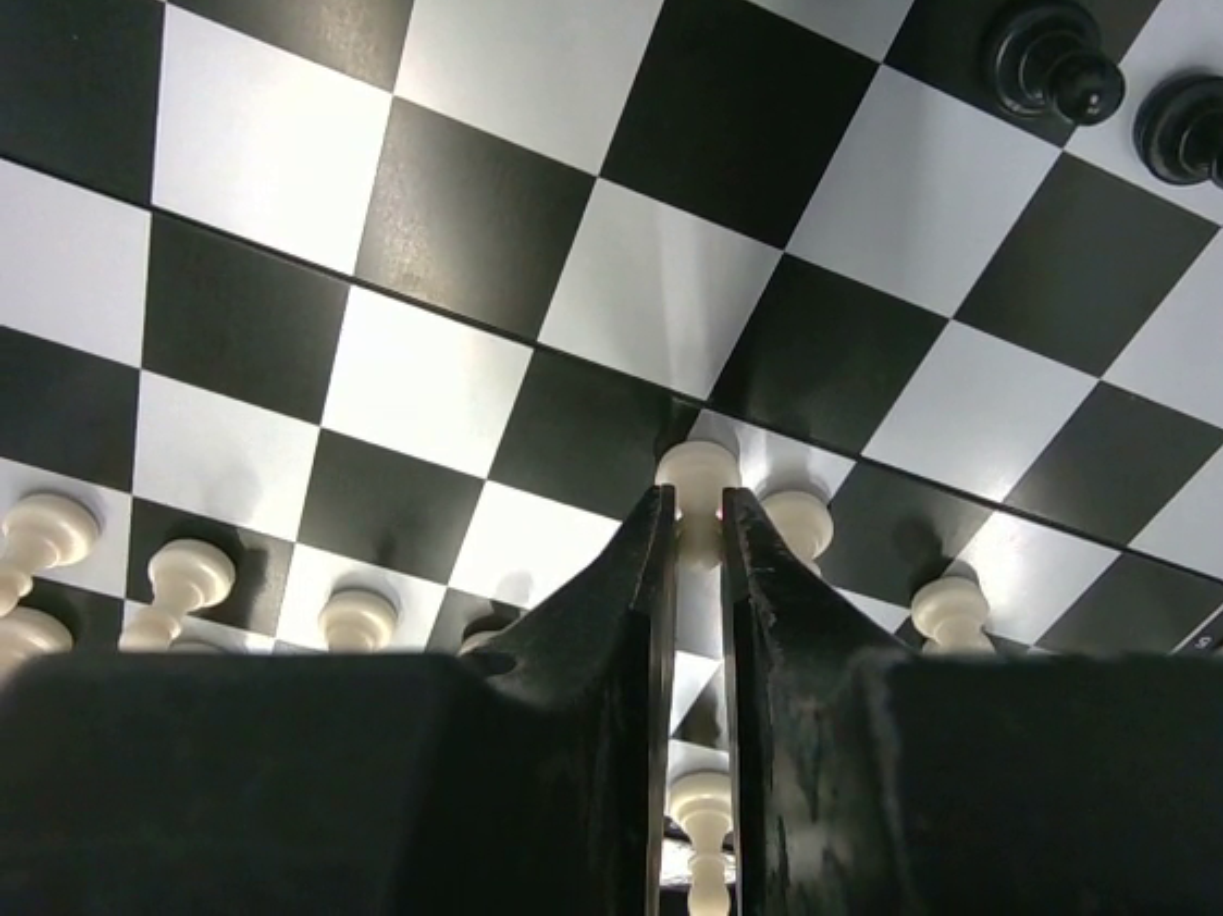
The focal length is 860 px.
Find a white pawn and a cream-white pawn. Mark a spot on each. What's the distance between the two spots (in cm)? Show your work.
White pawn: pixel (190, 573), depth ≈ 16.9 cm
Cream-white pawn: pixel (355, 621), depth ≈ 17.7 cm
Gap across the image ≈ 3.2 cm
Depth gap = 17.7 − 16.9 = 0.8 cm
Distance = √(gap across the image² + depth gap²) = √(3.2² + 0.8²) = 3.3 cm
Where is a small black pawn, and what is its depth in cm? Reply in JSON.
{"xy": [1047, 66], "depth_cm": 11.0}
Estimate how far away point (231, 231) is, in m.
0.135
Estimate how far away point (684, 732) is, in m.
0.208
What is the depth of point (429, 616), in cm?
18.5
